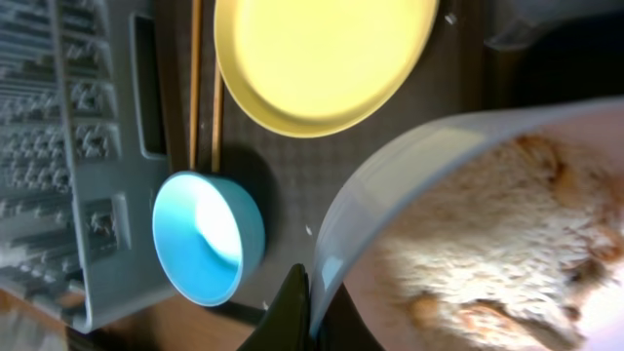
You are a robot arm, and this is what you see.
For the spot at (204, 174) versus the spot at (281, 304), closer to the camera is the spot at (281, 304).
For the spot at (91, 309) versus the spot at (583, 69), closer to the camera is the spot at (583, 69).
For the spot at (378, 53) versus the spot at (198, 282), closer to the camera is the spot at (378, 53).
The scene depth at the spot at (303, 246) is 27.7 cm.
The distance of the spot at (91, 309) from the spot at (204, 174) is about 16.2 cm.
